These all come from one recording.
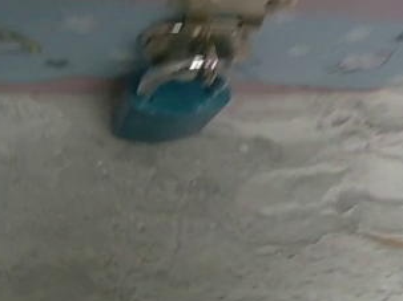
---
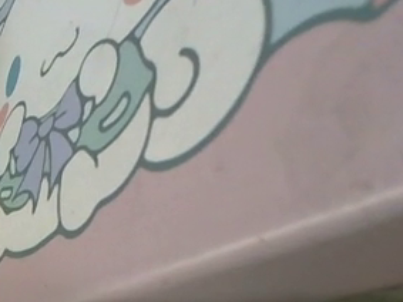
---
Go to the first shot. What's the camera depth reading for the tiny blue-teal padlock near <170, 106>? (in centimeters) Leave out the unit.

12.3

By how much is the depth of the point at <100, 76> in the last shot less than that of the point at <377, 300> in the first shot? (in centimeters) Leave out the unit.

8.8

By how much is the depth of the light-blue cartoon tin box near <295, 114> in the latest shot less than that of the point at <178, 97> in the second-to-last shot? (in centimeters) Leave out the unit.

7.8

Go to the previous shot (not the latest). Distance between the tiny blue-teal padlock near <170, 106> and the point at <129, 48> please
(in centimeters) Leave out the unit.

1.7

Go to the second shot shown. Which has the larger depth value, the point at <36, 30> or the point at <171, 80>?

point at <36, 30>

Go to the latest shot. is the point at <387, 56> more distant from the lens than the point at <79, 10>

nope

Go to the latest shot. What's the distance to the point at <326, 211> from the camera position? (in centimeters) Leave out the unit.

4.1

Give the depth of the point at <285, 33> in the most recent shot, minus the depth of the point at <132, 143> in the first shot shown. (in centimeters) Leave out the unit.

-9.7

